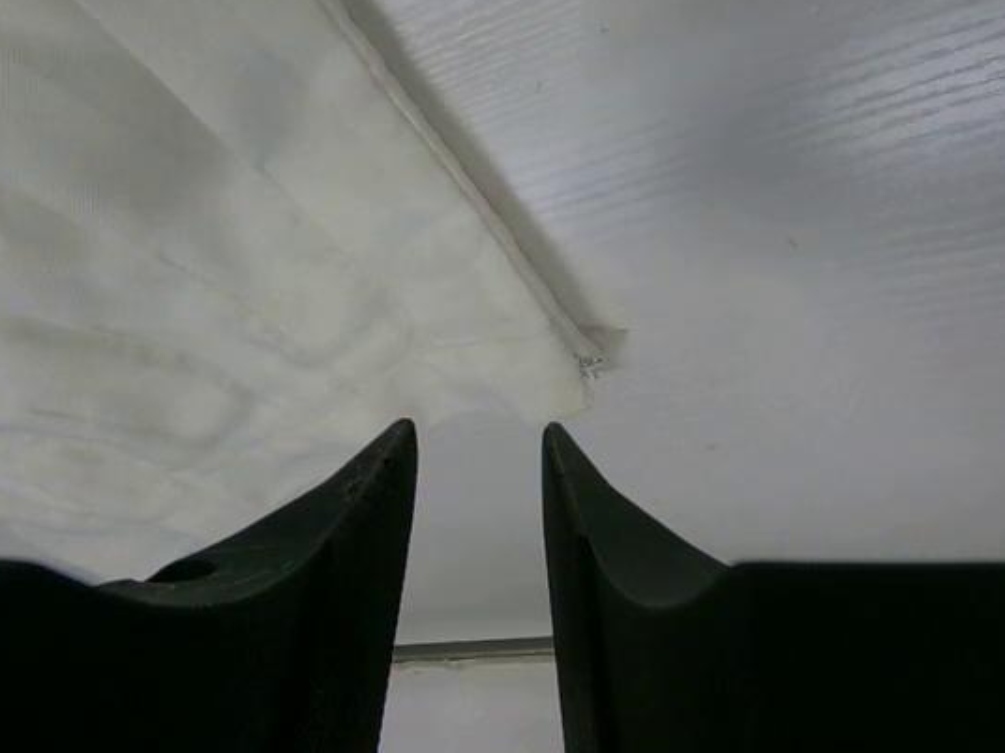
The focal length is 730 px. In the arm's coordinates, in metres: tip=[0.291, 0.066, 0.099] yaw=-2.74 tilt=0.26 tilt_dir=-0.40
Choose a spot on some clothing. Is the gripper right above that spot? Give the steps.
Clothing: at (135, 236)
Spot straight below the gripper: (539, 230)
Gap right in the image ≈ -0.130 m
Gap up in the image ≈ -0.011 m
Image right, in the arm's axes = (cos(yaw), sin(yaw)) = (cos(-2.74), sin(-2.74)) = (-0.920, -0.391)
Image up, in the arm's axes = (-sin(yaw), cos(yaw)) = (0.391, -0.920)
Move = gap right * image right + gap up * image up = -0.130 * (-0.920, -0.391) + (-0.011) * (0.391, -0.920) = (0.115, 0.061) m
New position = tip + move = (0.291, 0.066) + (0.115, 0.061) = (0.406, 0.127) m
Length of the move = sqrt(0.115^2 + 0.061^2) = 0.130 m
Lined up (within 0.02 m)? 0.130 >= 0.02, so no
